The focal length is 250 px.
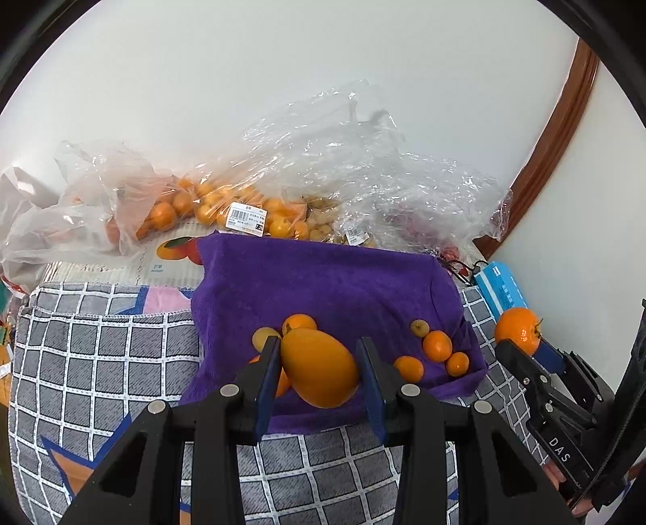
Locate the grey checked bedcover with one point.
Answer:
(101, 355)

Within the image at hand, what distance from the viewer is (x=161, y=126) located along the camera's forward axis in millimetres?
259

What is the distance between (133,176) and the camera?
0.643 ft

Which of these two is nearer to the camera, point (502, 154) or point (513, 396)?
point (513, 396)

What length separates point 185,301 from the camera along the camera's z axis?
24.5 centimetres

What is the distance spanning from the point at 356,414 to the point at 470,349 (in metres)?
0.201

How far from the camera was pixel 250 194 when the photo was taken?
1.039 ft

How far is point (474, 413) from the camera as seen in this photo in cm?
6.1

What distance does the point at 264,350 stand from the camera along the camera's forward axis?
0.339 ft

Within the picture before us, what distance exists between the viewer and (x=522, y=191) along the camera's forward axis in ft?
1.510

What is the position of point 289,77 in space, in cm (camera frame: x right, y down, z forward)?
(-4.0, -28.1, 25.8)

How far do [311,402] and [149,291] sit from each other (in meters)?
0.232

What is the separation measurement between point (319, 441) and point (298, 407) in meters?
0.040

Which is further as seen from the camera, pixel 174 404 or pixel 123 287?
pixel 123 287

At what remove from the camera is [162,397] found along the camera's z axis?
0.572 feet

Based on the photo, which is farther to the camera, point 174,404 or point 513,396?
point 513,396

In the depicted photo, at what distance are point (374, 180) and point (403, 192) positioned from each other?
44 mm

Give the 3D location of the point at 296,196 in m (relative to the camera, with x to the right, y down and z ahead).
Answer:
(-0.031, -0.121, 0.343)

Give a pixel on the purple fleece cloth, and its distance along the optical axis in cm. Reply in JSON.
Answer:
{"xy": [323, 279], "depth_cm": 32.2}
